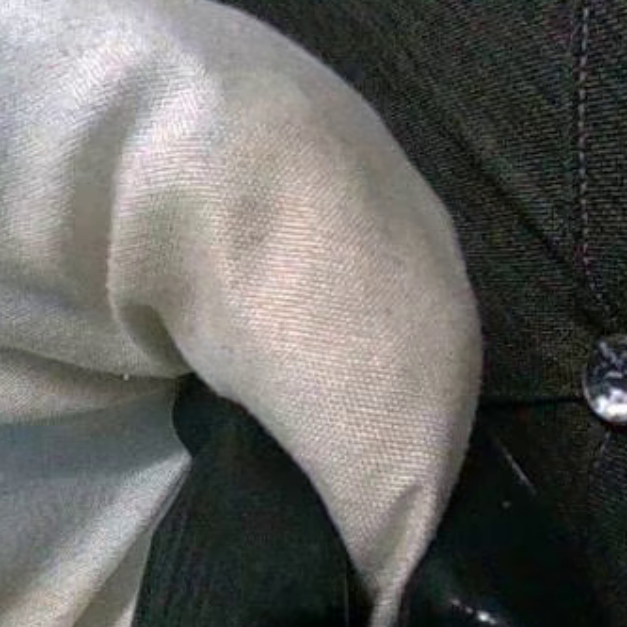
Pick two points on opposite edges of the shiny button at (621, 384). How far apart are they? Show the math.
Physical span ≈ 1.4 cm
Endpoints: (621, 334), (621, 426)
Span in the image = 426 - 334 = 92 px
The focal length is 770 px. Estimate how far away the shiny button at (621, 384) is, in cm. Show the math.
Distance = focal length · physical span / span in the image = 770 · 1.4 / 92 = 11.7 cm
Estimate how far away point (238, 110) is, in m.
0.064
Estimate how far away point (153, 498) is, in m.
0.093
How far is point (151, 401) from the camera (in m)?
0.092
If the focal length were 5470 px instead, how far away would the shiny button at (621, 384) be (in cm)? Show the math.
Distance = focal length · physical span / span in the image = 5470 · 1.4 / 92 = 83.2 cm
